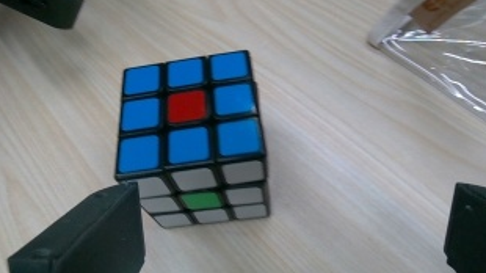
Please work out how wide the puzzle cube at (x=190, y=132) is. In mm, please. 54 millimeters.
Range to the puzzle cube at (x=190, y=132) in mm? 128 millimeters.
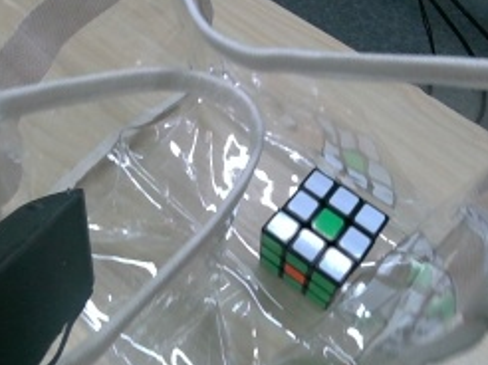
Range to the puzzle cube at (x=326, y=227) in mm? 256 millimeters.
